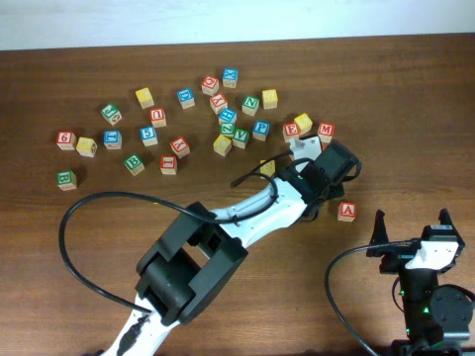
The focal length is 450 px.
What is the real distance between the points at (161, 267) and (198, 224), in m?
0.07
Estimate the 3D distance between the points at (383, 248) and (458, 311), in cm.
14.7
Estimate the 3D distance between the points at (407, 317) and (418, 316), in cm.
4.2
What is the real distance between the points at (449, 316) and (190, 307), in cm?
34.3
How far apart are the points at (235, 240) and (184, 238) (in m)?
0.06
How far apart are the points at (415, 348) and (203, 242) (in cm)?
36.5
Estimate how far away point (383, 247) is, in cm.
70.8
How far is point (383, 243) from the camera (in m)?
0.71
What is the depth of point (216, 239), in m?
0.55
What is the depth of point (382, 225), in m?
0.74
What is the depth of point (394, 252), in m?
0.70
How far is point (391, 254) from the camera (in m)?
0.70
